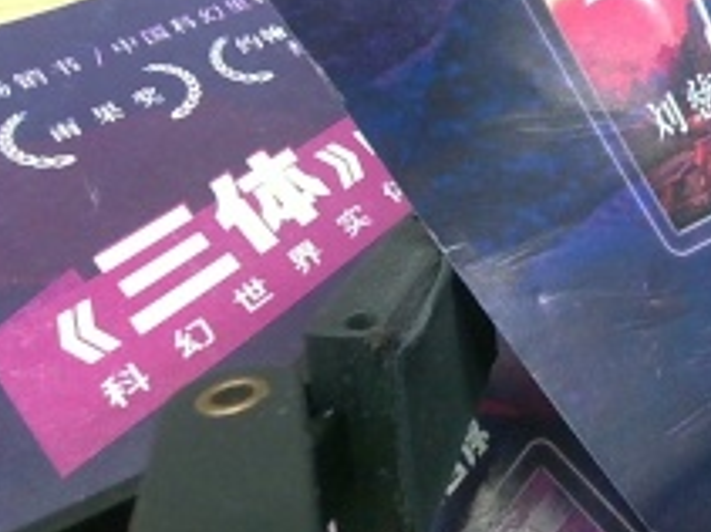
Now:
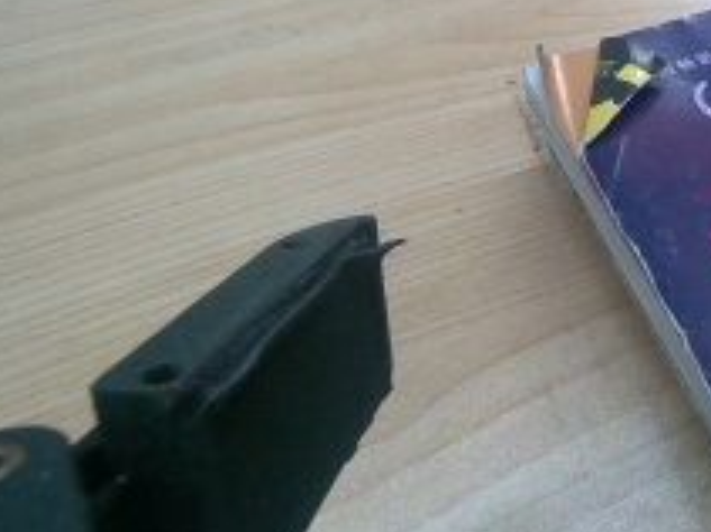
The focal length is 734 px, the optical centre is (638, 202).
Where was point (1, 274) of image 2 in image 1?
out of view
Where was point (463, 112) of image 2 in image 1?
out of view
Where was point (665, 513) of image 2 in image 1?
out of view
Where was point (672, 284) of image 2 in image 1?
out of view
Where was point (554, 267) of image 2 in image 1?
out of view
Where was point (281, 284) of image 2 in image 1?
on the gripper
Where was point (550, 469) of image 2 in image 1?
out of view
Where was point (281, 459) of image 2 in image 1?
on the gripper
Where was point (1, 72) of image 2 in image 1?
out of view
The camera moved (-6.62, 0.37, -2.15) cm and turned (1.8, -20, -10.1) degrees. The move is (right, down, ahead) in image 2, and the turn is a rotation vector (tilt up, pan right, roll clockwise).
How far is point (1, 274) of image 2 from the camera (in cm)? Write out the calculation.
Same point in image 1: out of view, so can't triangulate
Depth by eye: about 17.1 cm
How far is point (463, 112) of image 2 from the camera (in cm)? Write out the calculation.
Same point in image 1: out of view, so can't triangulate
Depth by eye: about 20.2 cm
